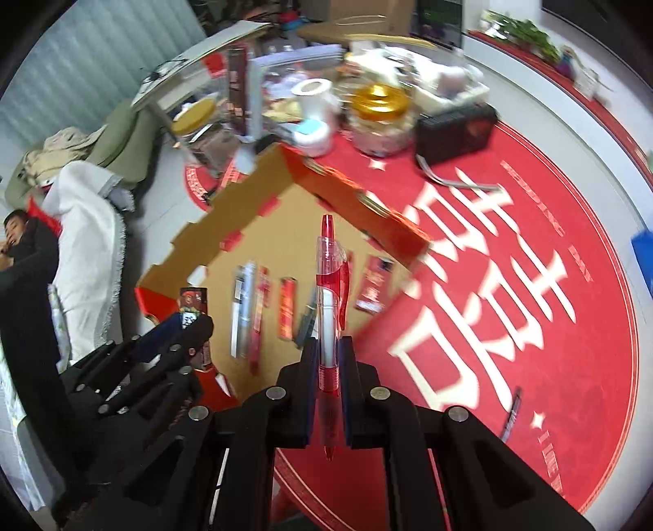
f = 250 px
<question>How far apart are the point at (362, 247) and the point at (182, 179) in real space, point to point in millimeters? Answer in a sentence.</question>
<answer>The direct distance between the point at (362, 247) and the point at (182, 179) works out to 1313 mm.</answer>
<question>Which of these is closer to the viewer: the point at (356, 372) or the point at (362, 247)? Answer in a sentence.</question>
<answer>Between the point at (356, 372) and the point at (362, 247), the lens is nearest to the point at (356, 372).</answer>
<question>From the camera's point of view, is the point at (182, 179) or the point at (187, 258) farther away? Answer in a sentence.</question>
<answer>Of the point at (187, 258) and the point at (182, 179), the more remote from the camera is the point at (182, 179).</answer>
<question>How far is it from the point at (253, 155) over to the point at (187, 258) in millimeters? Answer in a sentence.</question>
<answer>The segment joining the point at (253, 155) and the point at (187, 258) has a length of 244 mm.</answer>
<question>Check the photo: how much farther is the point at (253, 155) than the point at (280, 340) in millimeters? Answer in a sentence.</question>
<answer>Measured from the camera, the point at (253, 155) sits behind the point at (280, 340) by 129 mm.</answer>
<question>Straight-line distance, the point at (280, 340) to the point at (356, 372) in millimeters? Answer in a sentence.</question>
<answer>The point at (280, 340) and the point at (356, 372) are 227 mm apart.</answer>
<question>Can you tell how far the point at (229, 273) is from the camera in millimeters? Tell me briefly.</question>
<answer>The point at (229, 273) is at a depth of 353 mm.</answer>
